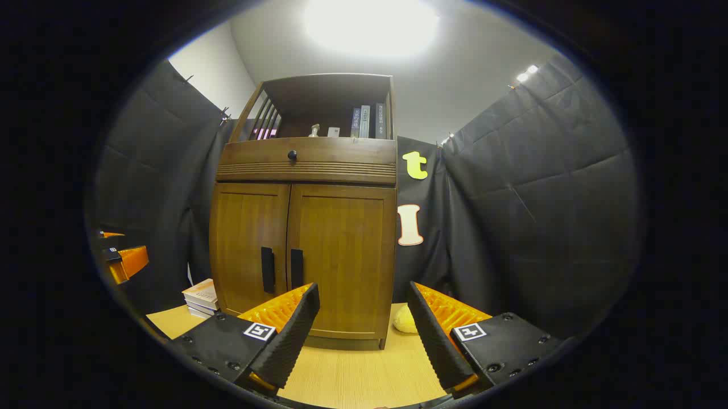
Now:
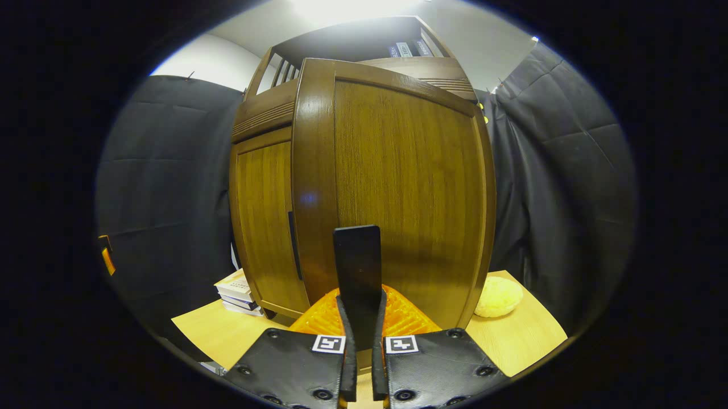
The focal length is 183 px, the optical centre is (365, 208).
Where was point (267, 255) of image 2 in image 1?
[236, 274]
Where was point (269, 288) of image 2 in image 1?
[235, 299]
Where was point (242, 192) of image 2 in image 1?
[221, 224]
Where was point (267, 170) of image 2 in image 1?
[244, 213]
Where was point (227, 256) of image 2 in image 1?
[183, 269]
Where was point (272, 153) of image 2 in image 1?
[250, 202]
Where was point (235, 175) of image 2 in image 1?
[217, 209]
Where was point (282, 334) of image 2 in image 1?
on the gripper
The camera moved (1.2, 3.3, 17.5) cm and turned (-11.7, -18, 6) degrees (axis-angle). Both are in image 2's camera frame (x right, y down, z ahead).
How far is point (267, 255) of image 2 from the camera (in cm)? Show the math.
Match in image 1: (236, 274)
Lens distortion: too large to triangulate
Depth ≈ 34.6 cm
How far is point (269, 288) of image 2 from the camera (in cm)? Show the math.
Match in image 1: (235, 299)
Lens distortion: too large to triangulate
Depth ≈ 37.1 cm
